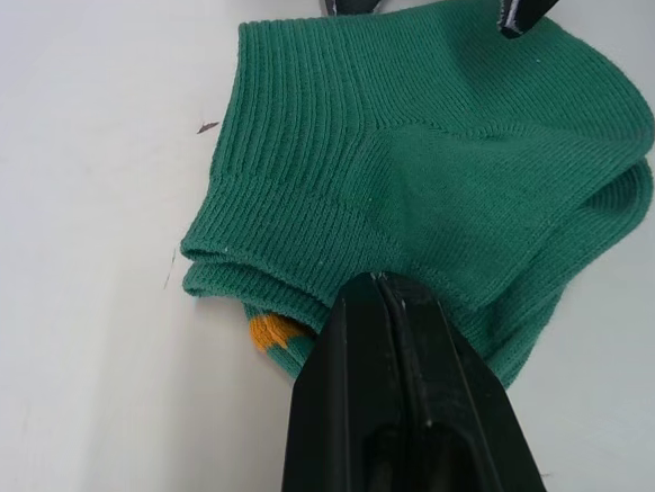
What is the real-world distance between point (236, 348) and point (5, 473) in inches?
2.28

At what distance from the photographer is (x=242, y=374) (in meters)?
0.108

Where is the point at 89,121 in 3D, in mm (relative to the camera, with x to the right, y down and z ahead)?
(-79, -41, 149)

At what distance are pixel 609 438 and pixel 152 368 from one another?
10.7 centimetres

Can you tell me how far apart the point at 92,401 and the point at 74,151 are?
0.080 meters

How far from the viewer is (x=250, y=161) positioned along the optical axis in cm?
10.2

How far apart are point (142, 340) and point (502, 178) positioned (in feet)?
0.309

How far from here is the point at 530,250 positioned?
0.086 meters

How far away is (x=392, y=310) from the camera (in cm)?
7.4

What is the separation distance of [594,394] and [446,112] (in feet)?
0.249

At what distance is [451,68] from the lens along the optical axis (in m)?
0.119

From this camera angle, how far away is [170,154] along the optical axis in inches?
5.41

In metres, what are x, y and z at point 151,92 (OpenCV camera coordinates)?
(-0.059, -0.051, 0.151)

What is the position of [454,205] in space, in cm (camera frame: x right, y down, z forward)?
(2.7, -0.9, 9.3)

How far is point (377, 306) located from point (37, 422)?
9.0 cm

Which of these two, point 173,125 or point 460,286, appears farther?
point 173,125

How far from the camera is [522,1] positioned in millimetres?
100

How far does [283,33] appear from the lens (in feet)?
0.393

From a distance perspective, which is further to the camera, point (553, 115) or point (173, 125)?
point (173, 125)

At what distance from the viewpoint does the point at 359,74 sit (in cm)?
11.7

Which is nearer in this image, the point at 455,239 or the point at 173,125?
the point at 455,239
